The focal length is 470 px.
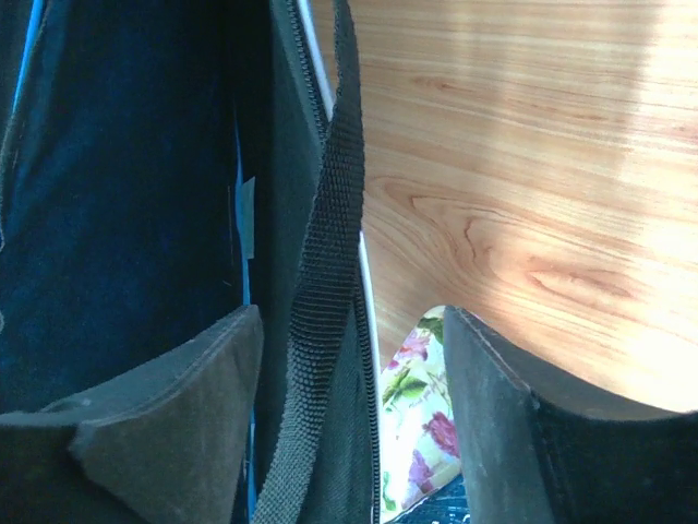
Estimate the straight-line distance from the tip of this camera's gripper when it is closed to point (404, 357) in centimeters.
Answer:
17.9

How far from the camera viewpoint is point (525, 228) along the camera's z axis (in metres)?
0.244

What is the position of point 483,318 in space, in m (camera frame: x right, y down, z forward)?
(0.079, 0.033, 0.274)

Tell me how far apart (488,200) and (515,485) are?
0.197m

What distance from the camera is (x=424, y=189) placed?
280 millimetres

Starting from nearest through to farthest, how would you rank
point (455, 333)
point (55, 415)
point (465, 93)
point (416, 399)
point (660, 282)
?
point (55, 415) → point (455, 333) → point (660, 282) → point (465, 93) → point (416, 399)

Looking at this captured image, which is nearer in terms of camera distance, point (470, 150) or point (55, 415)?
point (55, 415)

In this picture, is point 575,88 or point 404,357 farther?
point 404,357

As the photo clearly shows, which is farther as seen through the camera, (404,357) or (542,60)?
(404,357)

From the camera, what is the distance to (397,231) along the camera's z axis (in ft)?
0.989

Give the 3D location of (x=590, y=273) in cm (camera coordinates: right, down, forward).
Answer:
(11.8, 0.6, 22.7)

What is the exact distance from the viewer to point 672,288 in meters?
0.205

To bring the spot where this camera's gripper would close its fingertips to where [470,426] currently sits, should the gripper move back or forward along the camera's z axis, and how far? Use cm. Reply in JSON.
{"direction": "back", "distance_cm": 4.5}

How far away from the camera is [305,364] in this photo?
0.141 metres

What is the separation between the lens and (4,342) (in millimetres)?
151

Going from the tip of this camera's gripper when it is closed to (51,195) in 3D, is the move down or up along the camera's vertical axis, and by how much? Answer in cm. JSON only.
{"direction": "up", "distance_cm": 4.0}

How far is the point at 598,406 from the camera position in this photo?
6.7 cm

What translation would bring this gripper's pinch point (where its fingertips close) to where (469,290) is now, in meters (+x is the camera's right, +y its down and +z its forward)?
(0.076, 0.000, 0.127)

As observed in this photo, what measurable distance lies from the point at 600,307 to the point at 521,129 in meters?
0.096

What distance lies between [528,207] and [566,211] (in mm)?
19

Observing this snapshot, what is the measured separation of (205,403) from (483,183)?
205 mm

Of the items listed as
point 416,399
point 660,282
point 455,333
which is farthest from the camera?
point 416,399

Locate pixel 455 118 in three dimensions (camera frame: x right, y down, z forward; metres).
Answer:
(0.059, -0.079, 0.256)

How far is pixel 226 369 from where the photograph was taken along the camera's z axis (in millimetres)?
105

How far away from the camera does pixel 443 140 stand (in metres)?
0.264

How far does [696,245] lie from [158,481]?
0.719 feet

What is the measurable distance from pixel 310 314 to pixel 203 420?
52 millimetres
